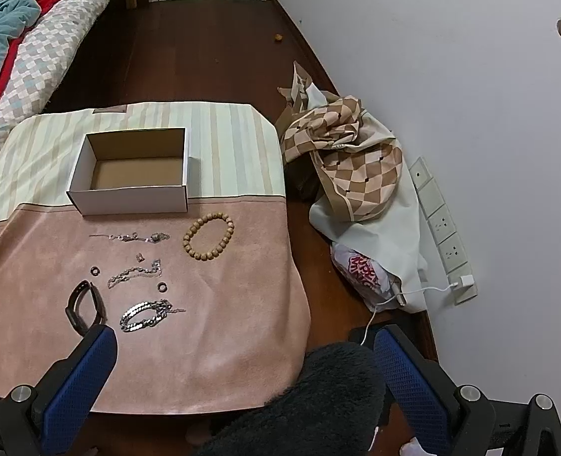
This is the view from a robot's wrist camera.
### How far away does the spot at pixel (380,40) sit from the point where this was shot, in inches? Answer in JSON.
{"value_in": 37.2}

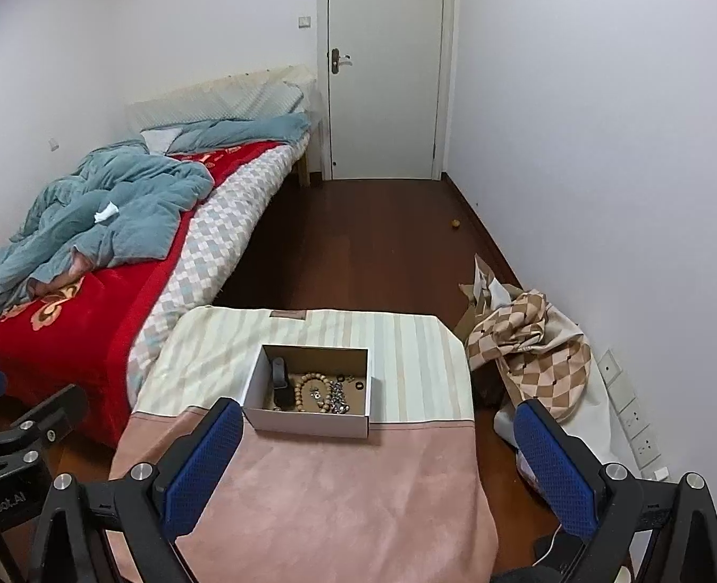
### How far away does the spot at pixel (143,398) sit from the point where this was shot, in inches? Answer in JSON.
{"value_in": 19.2}

